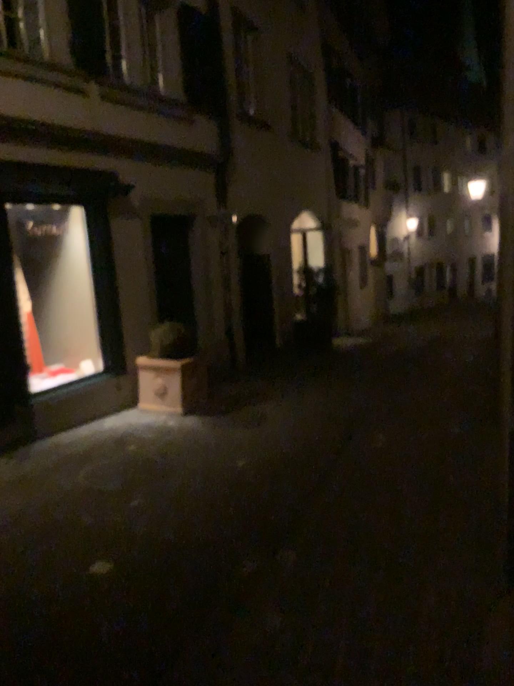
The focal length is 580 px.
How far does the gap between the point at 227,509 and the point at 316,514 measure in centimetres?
53

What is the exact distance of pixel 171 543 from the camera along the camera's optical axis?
3.08 metres

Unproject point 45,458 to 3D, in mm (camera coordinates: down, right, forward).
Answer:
(949, -1627, 4508)

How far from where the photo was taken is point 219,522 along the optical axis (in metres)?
3.32

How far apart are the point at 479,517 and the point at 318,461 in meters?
1.34

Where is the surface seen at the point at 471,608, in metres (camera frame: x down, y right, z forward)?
(1.11, 0.88, 2.37)

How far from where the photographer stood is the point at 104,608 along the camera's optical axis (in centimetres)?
255

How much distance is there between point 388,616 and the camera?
236cm

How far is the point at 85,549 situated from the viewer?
3.06 m

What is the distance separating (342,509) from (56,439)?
2710 mm

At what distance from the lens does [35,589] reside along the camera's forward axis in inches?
106

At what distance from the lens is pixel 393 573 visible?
2.67 meters

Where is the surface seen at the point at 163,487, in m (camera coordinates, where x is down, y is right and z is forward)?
(1.01, -0.61, 3.85)

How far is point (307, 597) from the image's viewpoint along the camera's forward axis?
2555mm

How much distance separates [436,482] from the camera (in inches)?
146
